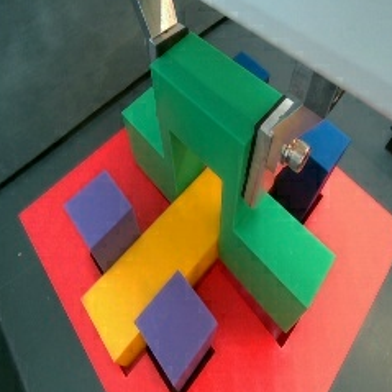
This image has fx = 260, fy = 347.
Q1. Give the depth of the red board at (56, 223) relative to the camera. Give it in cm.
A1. 20.8 centimetres

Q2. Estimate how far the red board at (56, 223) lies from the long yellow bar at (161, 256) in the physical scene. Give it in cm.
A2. 10.0 centimetres

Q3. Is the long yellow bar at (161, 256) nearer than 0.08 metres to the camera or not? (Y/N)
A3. N

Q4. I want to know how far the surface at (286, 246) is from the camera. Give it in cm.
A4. 14.6 centimetres

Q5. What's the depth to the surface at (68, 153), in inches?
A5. 12.1 inches

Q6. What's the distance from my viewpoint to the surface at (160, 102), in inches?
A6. 5.6 inches

